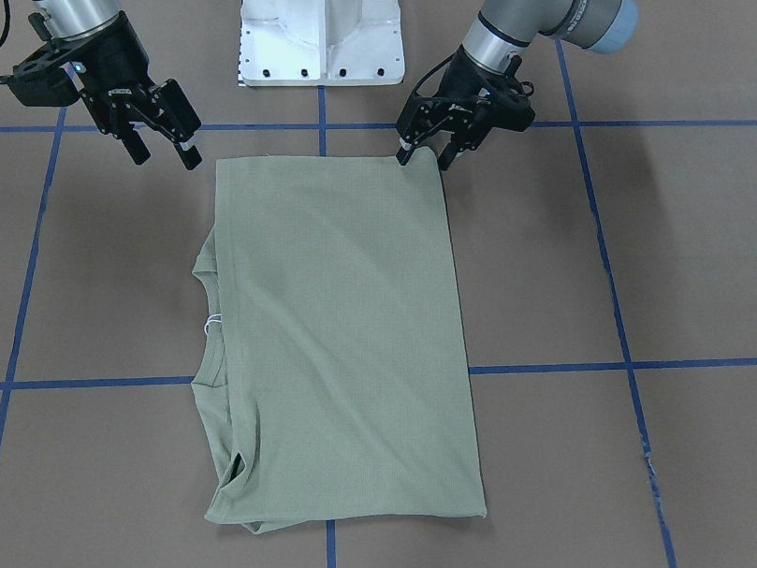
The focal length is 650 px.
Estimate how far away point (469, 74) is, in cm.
81.5
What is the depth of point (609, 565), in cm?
75.0
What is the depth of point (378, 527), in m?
0.756
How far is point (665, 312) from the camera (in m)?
0.890
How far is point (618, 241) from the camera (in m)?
0.934
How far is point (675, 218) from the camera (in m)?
0.962
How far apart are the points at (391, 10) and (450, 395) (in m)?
0.647
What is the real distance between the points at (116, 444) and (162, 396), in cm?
7.7
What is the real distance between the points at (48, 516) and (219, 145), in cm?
55.0
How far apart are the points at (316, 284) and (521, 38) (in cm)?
40.3
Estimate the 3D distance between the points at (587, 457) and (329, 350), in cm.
35.0
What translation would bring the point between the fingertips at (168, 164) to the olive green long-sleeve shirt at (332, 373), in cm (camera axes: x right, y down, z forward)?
19.5, 25.6, 3.0
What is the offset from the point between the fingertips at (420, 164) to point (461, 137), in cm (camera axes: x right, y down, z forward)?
5.5, -3.0, -4.1
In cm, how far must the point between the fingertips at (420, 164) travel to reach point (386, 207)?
8.8
